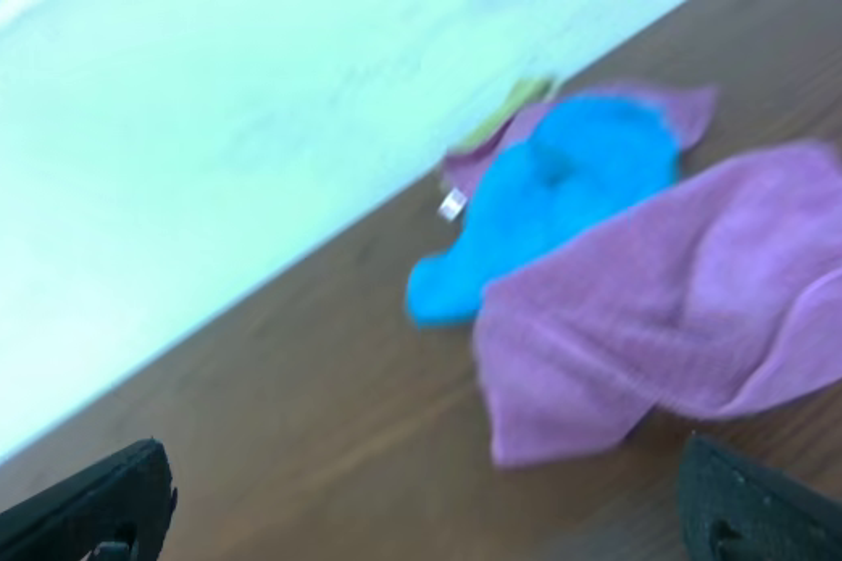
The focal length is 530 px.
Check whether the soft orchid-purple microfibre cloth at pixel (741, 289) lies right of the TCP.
yes
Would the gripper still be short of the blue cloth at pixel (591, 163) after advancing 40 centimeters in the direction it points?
no
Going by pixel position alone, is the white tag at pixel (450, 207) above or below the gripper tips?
above
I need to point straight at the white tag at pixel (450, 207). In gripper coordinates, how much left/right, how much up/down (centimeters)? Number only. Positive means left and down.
[-3.1, 7.2]
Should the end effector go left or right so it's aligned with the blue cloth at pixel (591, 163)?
right
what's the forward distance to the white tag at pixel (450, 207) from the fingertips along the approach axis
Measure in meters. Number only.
0.435
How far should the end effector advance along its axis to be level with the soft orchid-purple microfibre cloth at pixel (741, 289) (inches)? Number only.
7.1
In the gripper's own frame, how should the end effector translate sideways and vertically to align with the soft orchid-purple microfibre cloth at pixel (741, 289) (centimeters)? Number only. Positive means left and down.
[-17.1, 4.4]
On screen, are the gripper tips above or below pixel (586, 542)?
above
